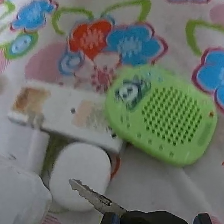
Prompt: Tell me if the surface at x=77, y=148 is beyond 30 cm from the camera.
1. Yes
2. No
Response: 2

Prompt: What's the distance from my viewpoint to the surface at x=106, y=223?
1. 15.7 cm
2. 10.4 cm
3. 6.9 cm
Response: 2

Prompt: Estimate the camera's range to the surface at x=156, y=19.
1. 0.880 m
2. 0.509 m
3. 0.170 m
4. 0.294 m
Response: 4

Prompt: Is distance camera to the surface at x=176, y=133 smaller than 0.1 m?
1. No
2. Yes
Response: 1

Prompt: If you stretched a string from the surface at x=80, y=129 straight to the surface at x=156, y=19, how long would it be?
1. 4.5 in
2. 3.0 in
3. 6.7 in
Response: 3

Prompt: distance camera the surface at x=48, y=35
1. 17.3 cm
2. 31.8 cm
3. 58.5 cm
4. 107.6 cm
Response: 2

